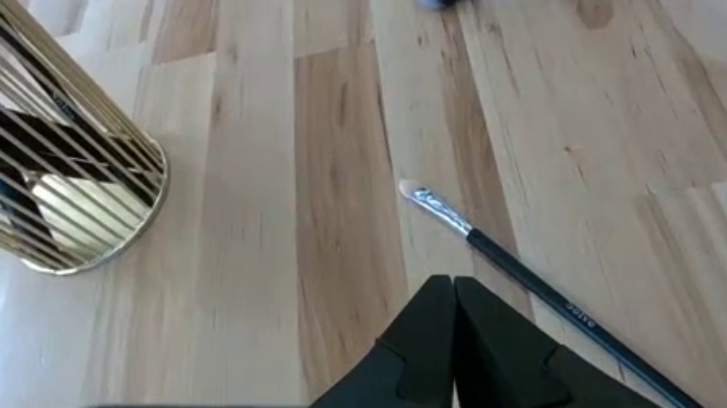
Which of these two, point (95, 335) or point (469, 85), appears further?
point (469, 85)

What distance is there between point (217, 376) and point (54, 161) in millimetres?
104

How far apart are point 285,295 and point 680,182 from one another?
0.522 ft

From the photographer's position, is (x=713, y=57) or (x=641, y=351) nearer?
(x=641, y=351)

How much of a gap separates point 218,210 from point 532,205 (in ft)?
0.441

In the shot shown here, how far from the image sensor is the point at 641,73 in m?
0.222

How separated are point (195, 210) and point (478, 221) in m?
0.125

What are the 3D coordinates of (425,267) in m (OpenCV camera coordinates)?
(0.024, 0.024, 0.201)

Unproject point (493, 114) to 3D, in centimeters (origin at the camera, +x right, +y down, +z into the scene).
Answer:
(5.8, -4.0, 23.0)

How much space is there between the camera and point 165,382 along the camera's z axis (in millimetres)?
203

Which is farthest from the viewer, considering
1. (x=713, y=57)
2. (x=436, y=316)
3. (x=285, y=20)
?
(x=285, y=20)

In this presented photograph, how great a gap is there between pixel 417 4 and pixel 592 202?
0.477 feet

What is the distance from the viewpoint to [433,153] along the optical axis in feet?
0.743

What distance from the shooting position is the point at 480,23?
0.260 m

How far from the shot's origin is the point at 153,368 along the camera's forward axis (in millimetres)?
207

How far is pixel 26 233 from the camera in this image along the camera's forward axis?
0.225 meters

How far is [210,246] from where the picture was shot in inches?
9.04

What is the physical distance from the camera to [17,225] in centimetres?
21.9

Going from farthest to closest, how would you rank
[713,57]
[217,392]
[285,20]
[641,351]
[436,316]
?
[285,20]
[713,57]
[217,392]
[641,351]
[436,316]

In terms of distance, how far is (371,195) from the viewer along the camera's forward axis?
8.79 inches

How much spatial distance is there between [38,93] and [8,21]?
26 millimetres

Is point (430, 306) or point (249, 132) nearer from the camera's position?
point (430, 306)

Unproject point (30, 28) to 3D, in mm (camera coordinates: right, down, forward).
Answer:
(-118, -62, 199)
